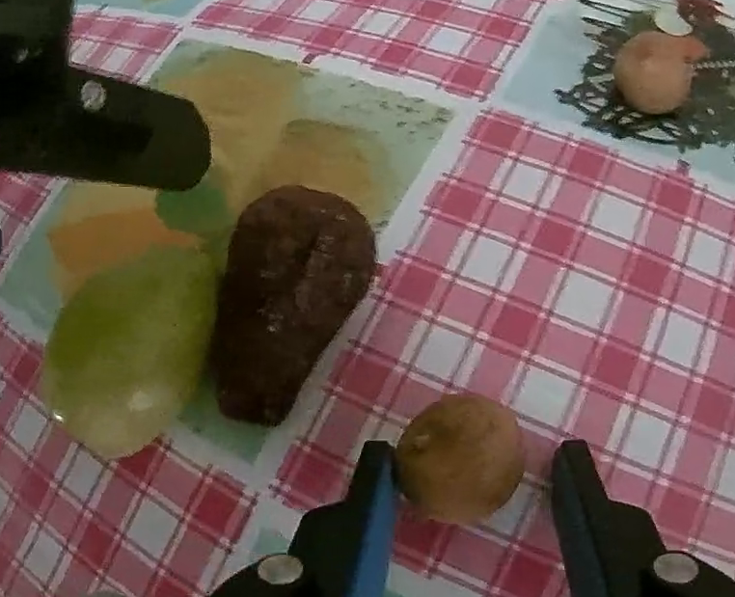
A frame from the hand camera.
Q1. Need depth of the spot at 25,257 from the camera.
A1. 17.8 cm

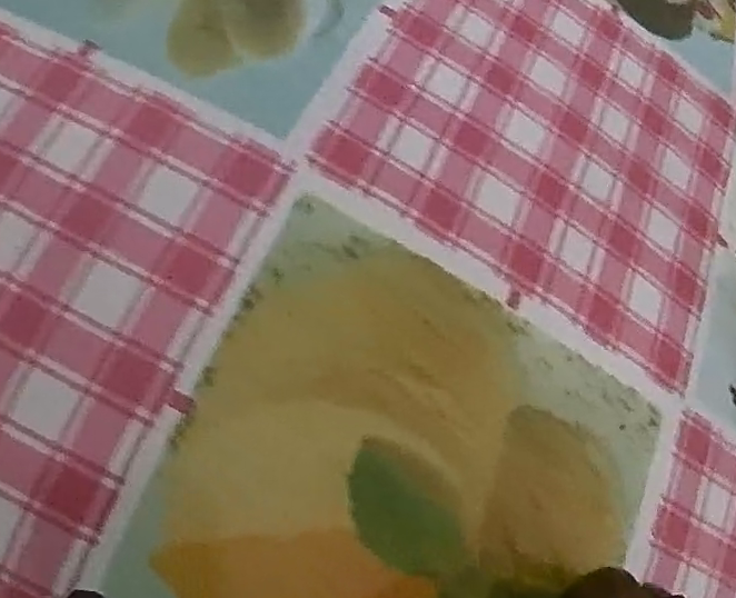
Q2. Need depth of the spot at 389,479 from the camera.
A2. 14.4 cm

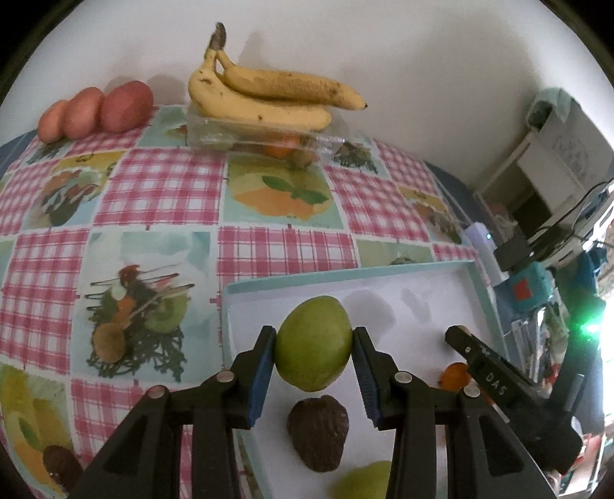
Q3. Need depth of the spot at 295,180 from the camera.
A3. 24.4 cm

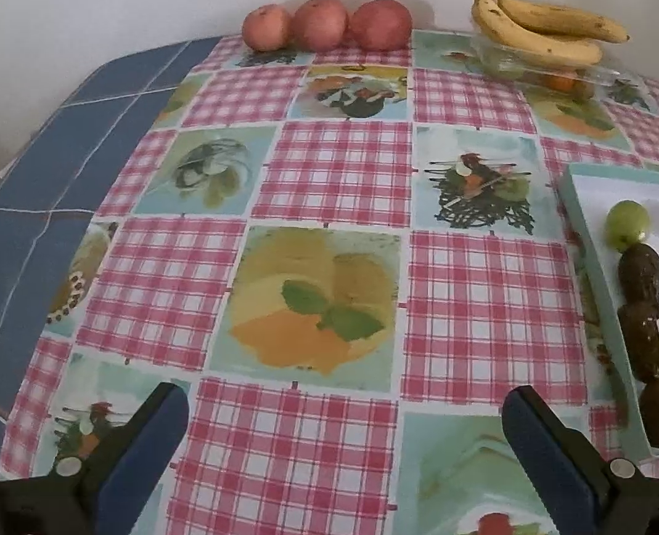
Q4. Need depth of the spot at 303,366 from the camera.
A4. 22.5 cm

